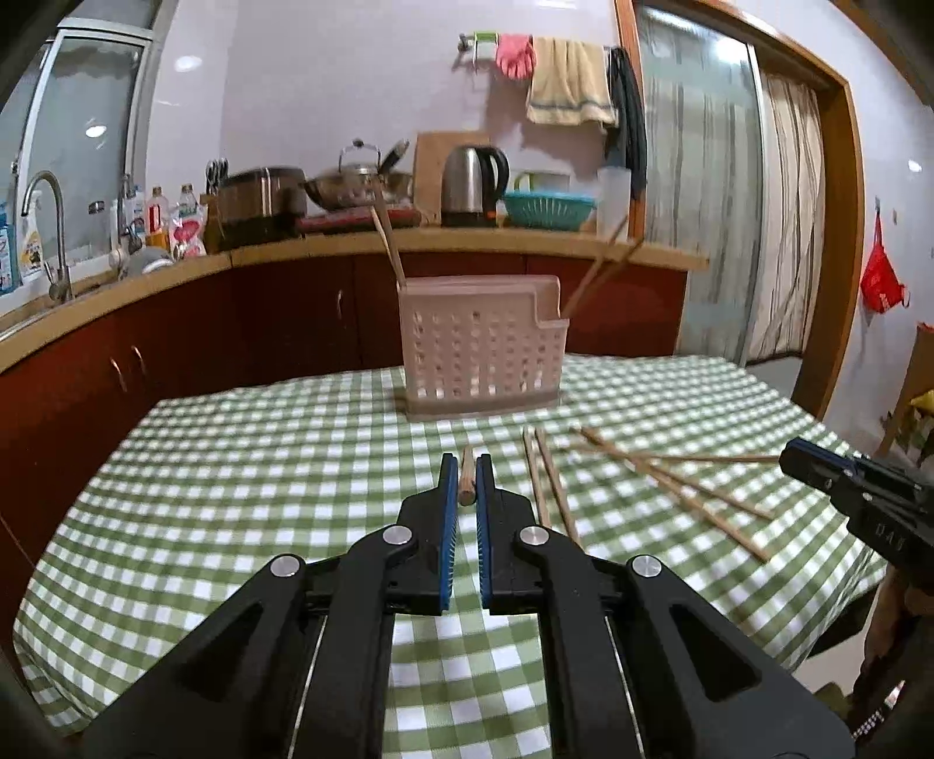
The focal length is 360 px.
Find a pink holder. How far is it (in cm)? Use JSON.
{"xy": [481, 344], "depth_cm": 36.6}
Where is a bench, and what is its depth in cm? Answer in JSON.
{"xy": [232, 466], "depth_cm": 29.9}
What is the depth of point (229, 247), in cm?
83.8
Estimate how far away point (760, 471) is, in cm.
28.4
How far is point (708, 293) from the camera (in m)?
1.41
